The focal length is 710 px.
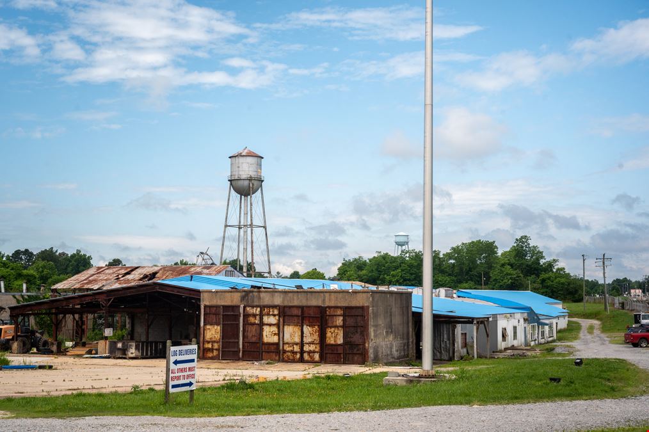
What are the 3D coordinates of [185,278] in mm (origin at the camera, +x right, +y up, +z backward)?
(-9705, -4373, -49406)

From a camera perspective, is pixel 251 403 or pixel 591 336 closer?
pixel 251 403

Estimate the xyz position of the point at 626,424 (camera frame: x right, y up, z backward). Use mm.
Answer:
(6470, -4460, -15195)

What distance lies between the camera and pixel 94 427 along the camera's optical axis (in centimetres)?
1469

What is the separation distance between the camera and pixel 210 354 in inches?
1559

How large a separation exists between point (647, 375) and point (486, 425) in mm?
13858

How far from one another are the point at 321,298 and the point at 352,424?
22.1 metres

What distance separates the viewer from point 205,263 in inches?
2891

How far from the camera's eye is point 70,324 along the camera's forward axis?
64.8 meters

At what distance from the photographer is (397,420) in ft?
51.5

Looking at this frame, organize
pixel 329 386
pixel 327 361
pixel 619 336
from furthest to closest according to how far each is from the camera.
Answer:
pixel 619 336
pixel 327 361
pixel 329 386

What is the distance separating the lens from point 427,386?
21969mm

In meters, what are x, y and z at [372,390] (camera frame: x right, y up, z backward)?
(1.50, -5.48, -22.31)

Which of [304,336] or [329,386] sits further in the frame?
[304,336]

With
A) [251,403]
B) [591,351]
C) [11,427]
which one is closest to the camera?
[11,427]

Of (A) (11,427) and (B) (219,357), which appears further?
(B) (219,357)

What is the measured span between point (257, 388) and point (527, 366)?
1105 cm

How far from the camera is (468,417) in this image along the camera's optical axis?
1606 centimetres

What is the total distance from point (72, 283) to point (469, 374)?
54.0m

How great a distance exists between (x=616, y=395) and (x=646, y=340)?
104ft

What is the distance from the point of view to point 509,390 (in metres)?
20.3

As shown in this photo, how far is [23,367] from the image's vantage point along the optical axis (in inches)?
1362

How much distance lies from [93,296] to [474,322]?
23844mm
